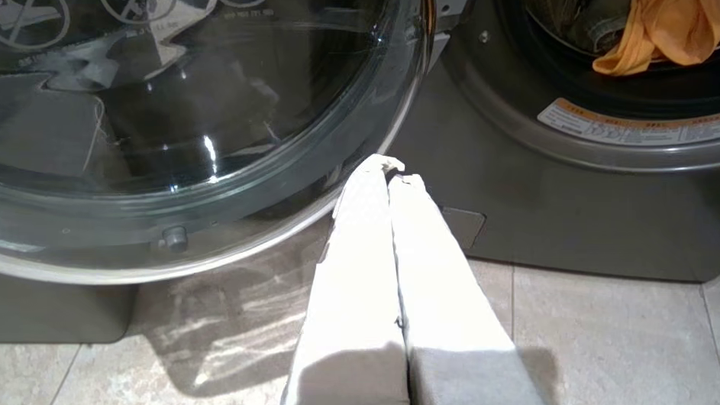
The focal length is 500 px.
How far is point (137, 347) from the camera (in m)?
0.801
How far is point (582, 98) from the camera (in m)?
0.610
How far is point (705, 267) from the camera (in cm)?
82.3
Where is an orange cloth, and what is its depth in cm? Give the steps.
Position in the image: (674, 23)
Opposite edges: (631, 0), (714, 48)
Span in pixels = √((714 − 631)² + (48 − 0)²) = 96 px
Physical span ≈ 11.4 cm
Distance = focal length × physical span ÷ span in pixels = 500 × 11.4 ÷ 96 = 59.4 cm
